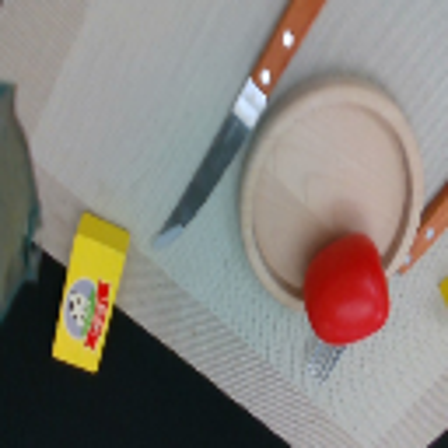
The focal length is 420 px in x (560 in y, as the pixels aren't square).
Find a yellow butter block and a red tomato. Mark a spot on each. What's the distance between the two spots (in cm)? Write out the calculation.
Yellow butter block: pixel (99, 246), depth ≈ 28.9 cm
Red tomato: pixel (344, 295), depth ≈ 27.2 cm
Difference across the image ≈ 16.2 cm
Depth difference = 28.9 − 27.2 = 1.7 cm
Straight-line distance = √(difference across the image² + depth difference²) = √(16.2² + 1.7²) = 16.3 cm
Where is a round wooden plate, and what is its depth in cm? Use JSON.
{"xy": [337, 159], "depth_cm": 29.0}
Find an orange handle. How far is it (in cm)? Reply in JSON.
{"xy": [299, 15], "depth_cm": 25.2}
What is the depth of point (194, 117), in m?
0.28
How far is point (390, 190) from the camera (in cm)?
29.7
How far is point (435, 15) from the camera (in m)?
0.26
